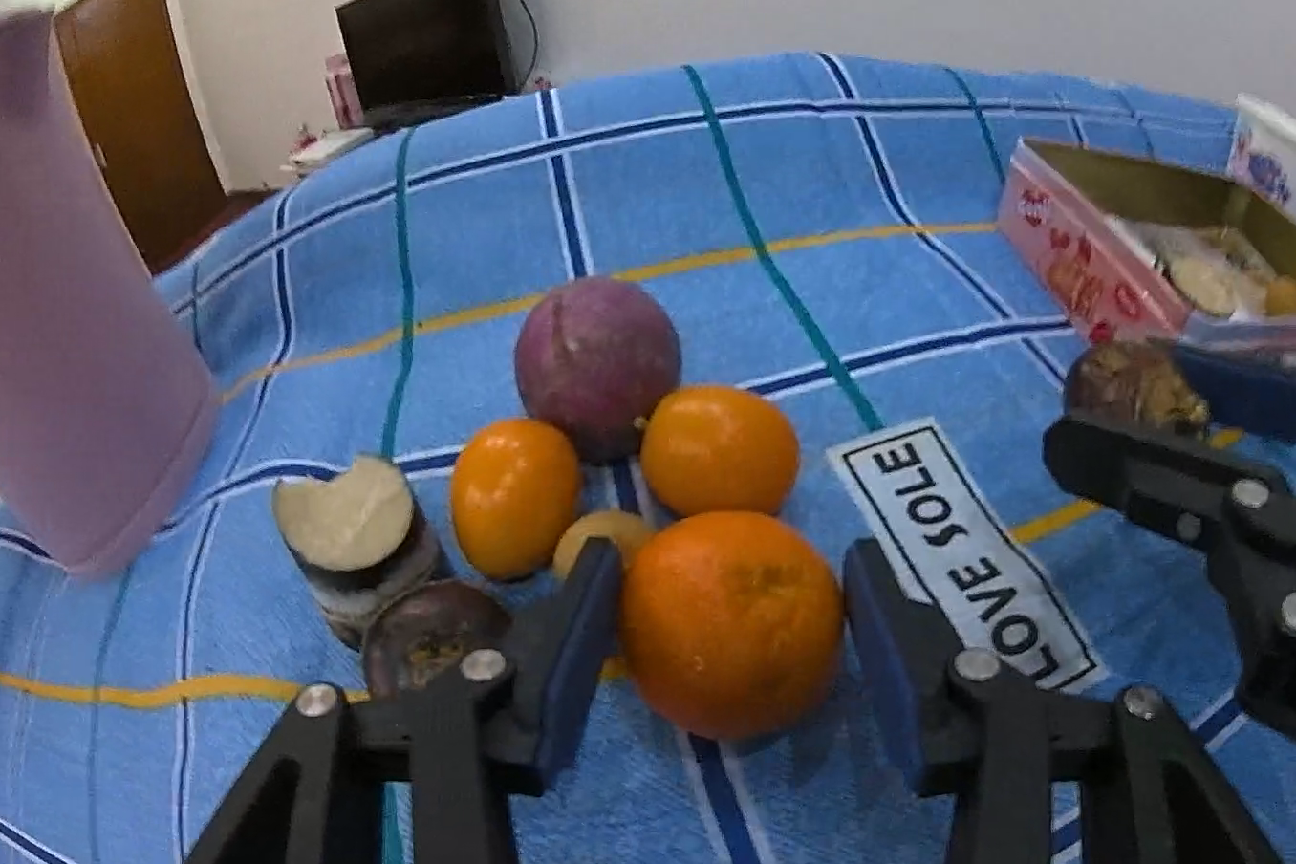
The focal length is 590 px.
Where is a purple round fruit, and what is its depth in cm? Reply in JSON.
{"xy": [597, 361], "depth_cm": 14.6}
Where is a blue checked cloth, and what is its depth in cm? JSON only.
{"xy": [846, 213], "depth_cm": 26.4}
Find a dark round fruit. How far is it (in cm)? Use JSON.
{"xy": [435, 638], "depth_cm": 10.5}
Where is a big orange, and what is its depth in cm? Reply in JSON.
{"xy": [731, 624], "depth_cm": 9.5}
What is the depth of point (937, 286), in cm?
22.9
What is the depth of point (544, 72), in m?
1.44
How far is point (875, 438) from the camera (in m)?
0.17
